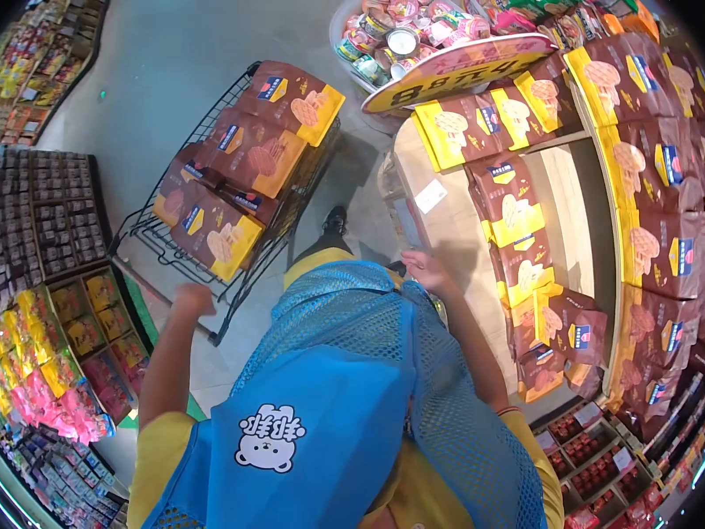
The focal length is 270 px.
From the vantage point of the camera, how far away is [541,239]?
636 mm

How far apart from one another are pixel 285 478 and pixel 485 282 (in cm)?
74.1

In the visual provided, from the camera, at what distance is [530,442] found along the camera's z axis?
0.24 meters

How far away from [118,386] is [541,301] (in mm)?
2460

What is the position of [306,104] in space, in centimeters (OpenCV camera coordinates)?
(-11.6, -41.8, 61.4)

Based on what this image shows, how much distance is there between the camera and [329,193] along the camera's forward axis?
56.32 inches

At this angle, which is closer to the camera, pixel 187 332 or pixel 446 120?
pixel 187 332

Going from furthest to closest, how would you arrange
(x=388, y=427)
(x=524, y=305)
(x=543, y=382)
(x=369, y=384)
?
(x=543, y=382)
(x=524, y=305)
(x=369, y=384)
(x=388, y=427)

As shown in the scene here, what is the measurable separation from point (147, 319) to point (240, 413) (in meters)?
2.04

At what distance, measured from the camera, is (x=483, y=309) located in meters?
0.75

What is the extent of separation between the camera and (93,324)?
3.838 feet

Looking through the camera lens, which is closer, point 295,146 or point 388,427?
point 388,427

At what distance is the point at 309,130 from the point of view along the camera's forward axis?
0.64m

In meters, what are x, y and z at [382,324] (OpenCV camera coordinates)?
(0.036, 0.071, 0.319)

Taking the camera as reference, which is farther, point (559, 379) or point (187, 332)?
point (559, 379)

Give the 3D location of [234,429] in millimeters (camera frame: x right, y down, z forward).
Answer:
(-93, 131, 172)

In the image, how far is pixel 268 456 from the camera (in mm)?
154

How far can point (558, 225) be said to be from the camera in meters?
0.57

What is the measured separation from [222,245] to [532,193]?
2.761 feet

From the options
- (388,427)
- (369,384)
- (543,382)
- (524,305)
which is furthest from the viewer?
(543,382)

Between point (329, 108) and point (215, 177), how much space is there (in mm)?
364

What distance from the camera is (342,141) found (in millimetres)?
1371

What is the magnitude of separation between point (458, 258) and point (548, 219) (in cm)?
29.9
